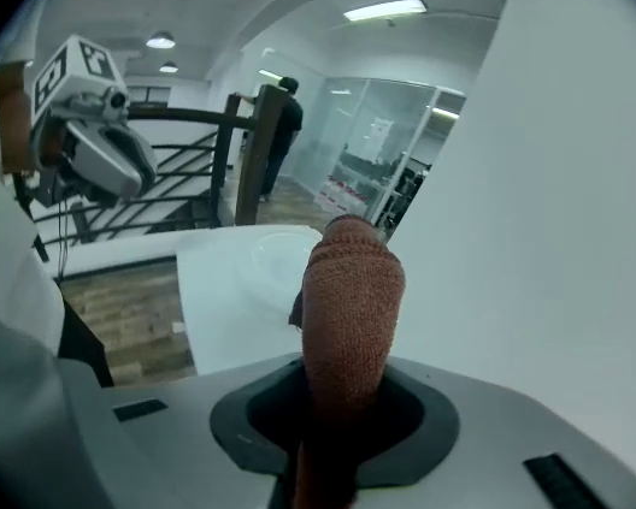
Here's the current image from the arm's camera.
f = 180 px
foreground pick, the person located at [288, 114] vs the cloth located at [353, 302]: The cloth.
depth order point [247, 120] vs point [302, 141] - farther: Point [302, 141].
point [281, 240] depth: 32 cm.
camera-nearest of point [314, 120] and point [219, 324]: Point [219, 324].
point [449, 253] z distance from camera: 33 cm.
point [460, 278] camera range: 31 cm.
